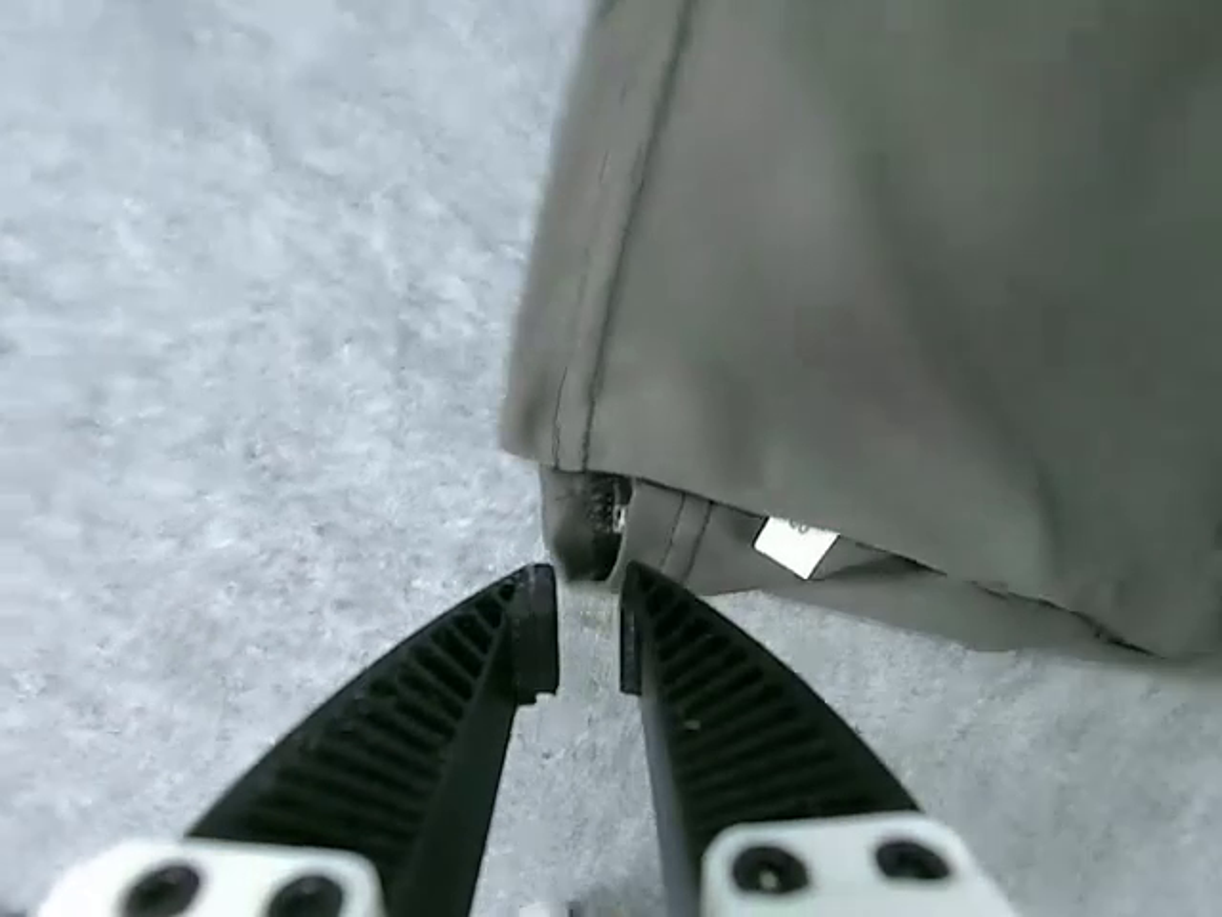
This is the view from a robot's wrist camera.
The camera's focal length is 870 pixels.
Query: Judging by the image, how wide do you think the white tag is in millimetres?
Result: Probably around 11mm.
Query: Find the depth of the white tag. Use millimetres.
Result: The depth is 204mm.
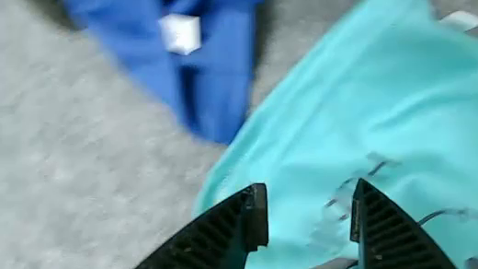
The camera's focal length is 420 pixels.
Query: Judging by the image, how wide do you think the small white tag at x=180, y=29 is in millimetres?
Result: Probably around 18mm.
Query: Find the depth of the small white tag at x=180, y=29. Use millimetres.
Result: The depth is 199mm.
